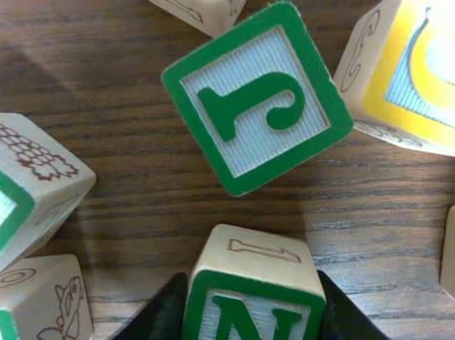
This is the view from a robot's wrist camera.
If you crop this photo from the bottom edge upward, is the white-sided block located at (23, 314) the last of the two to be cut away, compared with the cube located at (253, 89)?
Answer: no
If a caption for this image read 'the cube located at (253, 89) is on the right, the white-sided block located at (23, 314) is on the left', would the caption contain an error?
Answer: no
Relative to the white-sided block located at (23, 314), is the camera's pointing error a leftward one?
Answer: no
